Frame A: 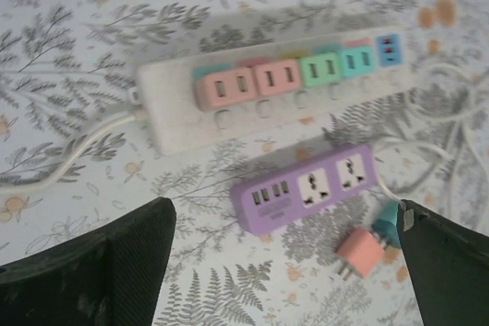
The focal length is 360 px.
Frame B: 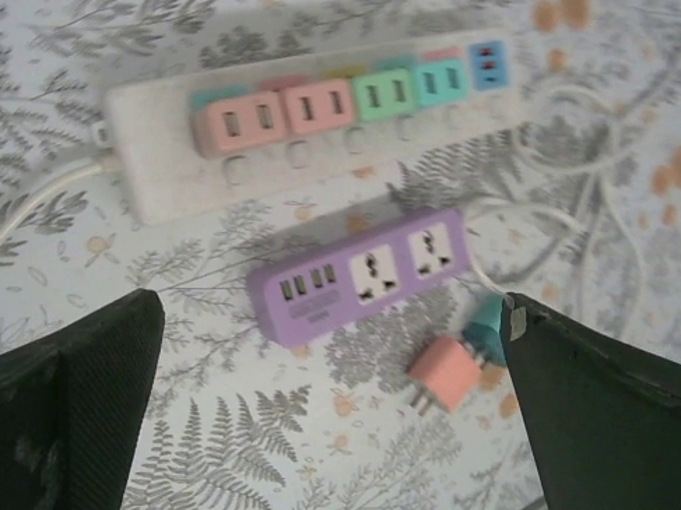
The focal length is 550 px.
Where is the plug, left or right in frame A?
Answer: right
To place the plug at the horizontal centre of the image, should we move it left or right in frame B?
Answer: left
